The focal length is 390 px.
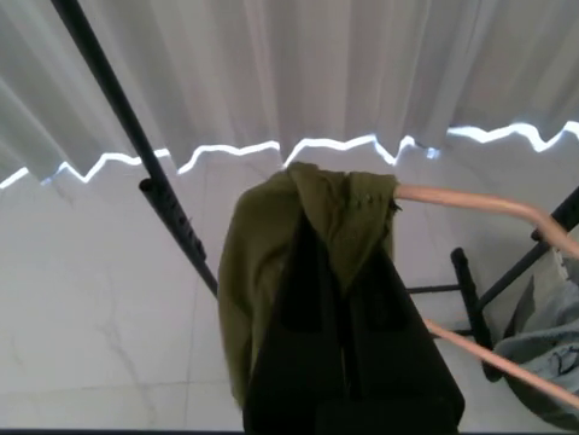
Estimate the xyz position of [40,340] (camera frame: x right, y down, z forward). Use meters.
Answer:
(-0.781, 0.385, 1.225)

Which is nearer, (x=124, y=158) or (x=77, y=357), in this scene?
(x=77, y=357)

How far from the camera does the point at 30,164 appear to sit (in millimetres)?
1460

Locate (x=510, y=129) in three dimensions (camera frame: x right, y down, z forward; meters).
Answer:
(0.888, -0.351, 1.542)

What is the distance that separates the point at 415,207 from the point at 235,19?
33.45 inches

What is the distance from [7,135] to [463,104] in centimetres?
161.4

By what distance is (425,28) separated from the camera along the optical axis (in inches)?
43.36

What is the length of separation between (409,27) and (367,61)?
18.1 centimetres

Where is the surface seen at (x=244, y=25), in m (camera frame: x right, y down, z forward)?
(-0.131, -0.560, 1.141)

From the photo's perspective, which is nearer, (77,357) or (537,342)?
(537,342)

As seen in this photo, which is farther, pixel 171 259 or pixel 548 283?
pixel 171 259

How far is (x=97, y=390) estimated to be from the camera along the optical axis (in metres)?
1.140

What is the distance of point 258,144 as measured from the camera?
5.170 ft

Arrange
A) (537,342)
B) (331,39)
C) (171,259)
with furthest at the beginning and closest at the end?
1. (171,259)
2. (331,39)
3. (537,342)

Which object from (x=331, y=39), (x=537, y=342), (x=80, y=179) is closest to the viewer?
(x=537, y=342)

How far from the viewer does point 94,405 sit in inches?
44.09

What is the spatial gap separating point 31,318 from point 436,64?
1.530 metres

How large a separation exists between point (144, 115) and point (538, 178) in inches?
56.90

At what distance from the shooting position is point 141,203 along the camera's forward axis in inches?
57.50

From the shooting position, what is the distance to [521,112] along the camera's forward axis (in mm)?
1474

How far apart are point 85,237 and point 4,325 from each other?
1.197 feet

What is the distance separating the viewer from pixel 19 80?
46.32 inches

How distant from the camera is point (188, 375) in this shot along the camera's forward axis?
1.147m
